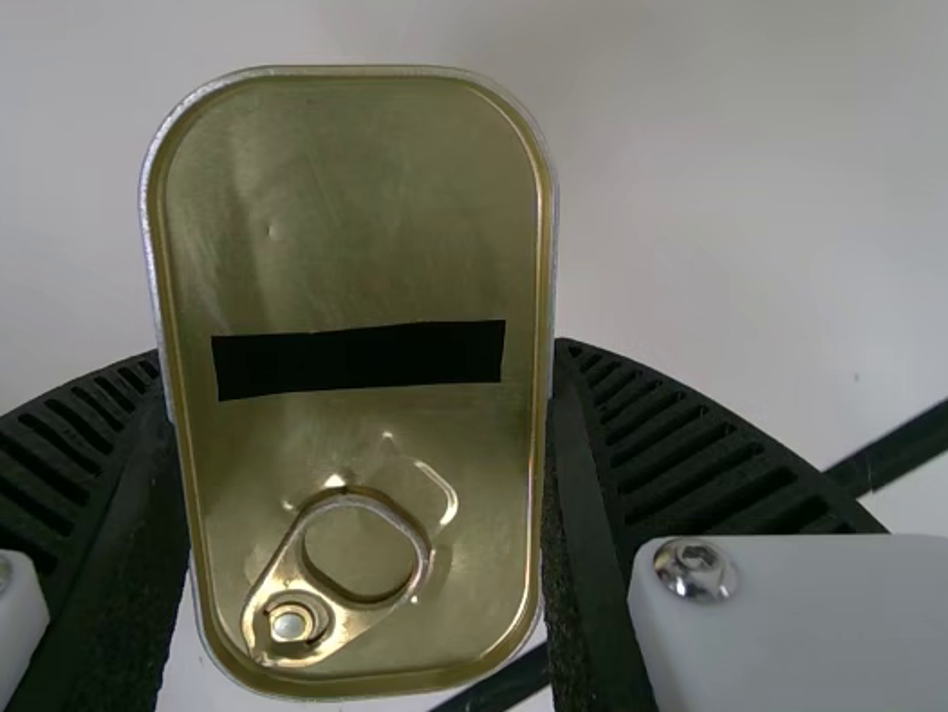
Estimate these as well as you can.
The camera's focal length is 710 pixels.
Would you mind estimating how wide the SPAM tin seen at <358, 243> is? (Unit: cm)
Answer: 5.5 centimetres
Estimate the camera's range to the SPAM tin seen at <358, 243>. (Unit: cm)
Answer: 9.8 centimetres
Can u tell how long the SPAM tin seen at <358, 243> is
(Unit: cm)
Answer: 9.4 centimetres
